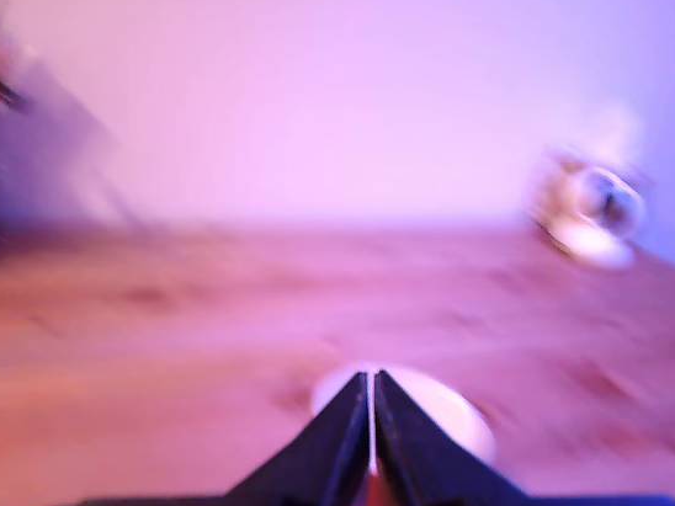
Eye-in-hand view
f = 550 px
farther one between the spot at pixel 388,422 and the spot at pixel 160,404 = The spot at pixel 160,404
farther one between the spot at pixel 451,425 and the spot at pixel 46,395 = The spot at pixel 46,395
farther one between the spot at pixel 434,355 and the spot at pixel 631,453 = The spot at pixel 434,355
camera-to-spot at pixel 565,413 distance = 0.432 meters
